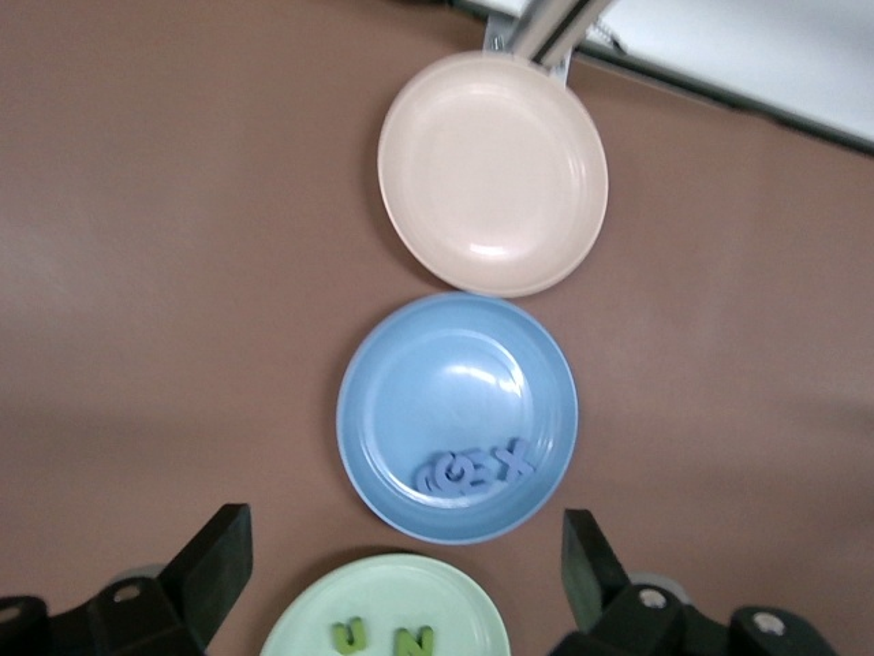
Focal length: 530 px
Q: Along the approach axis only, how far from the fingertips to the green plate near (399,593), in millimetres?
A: 245 mm
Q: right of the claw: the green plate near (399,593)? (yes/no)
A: no
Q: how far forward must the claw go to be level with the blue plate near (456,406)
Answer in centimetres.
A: 27.3 cm
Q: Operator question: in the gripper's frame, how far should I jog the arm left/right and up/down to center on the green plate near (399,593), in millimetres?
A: left 24 mm, down 168 mm
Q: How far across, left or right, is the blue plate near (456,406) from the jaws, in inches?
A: right 0.9 in
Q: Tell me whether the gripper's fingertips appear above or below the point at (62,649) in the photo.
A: above
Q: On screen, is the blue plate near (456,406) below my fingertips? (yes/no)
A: no
